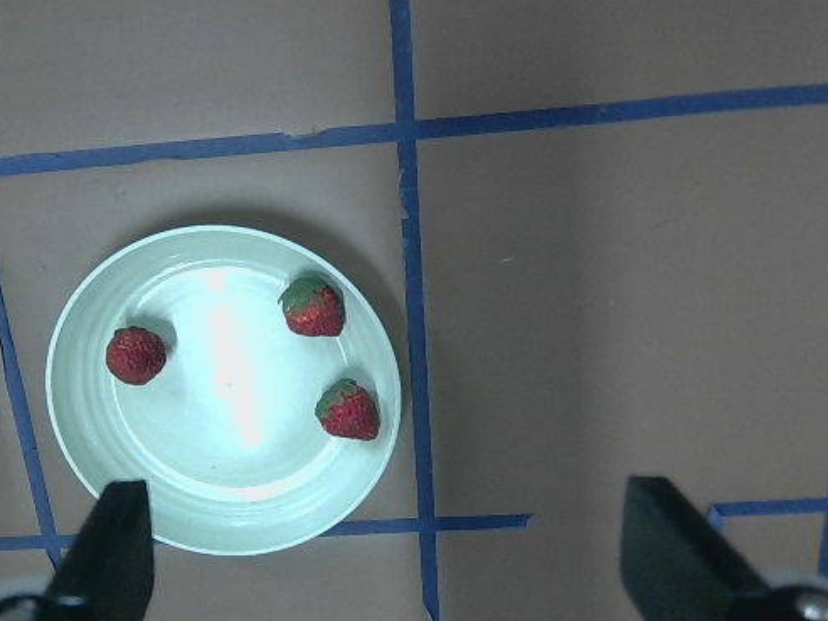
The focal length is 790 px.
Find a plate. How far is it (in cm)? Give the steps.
Position in the image: (234, 455)
Edges: (79, 287), (371, 489)
Size in the image = √((371 - 79)² + (489 - 287)²) = 355 px
Real size ≈ 19.4 cm
Distance from the camera = focal length · real size / size in the image = 790 · 19.4 / 355 = 43.2 cm
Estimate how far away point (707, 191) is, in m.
0.407
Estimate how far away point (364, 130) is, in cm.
40.9
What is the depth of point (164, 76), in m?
0.407
